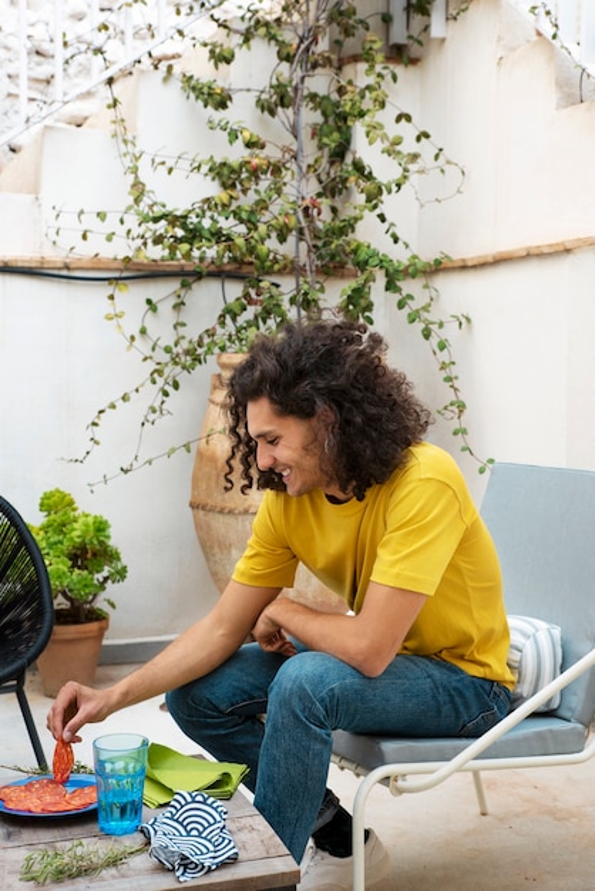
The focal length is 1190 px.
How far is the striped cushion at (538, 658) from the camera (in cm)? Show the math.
Opposite edges: (534, 618), (535, 712)
Physical span ≈ 17.9 cm
Span in the image = √((535 − 534)² + (712 − 618)²) = 94 px
Depth = focal length × physical span / span in the image = 1190 × 17.9 / 94 = 226.6 cm
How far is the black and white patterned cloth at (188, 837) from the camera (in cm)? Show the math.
Opposite edges: (149, 851), (227, 816)
Physical span ≈ 11.5 cm
Span in the image = √((227 − 149)² + (851 − 816)²) = 85 px
Depth = focal length × physical span / span in the image = 1190 × 11.5 / 85 = 161.0 cm
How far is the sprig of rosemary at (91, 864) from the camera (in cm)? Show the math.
Opposite edges: (21, 871), (147, 847)
Physical span ≈ 16.6 cm
Span in the image = √((147 − 21)² + (871 − 847)²) = 128 px
Depth = focal length × physical span / span in the image = 1190 × 16.6 / 128 = 154.3 cm
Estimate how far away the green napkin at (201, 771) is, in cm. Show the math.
Opposite edges: (147, 753), (244, 777)
Physical span ≈ 15.3 cm
Span in the image = √((244 − 147)² + (777 − 753)²) = 100 px
Depth = focal length × physical span / span in the image = 1190 × 15.3 / 100 = 182.1 cm
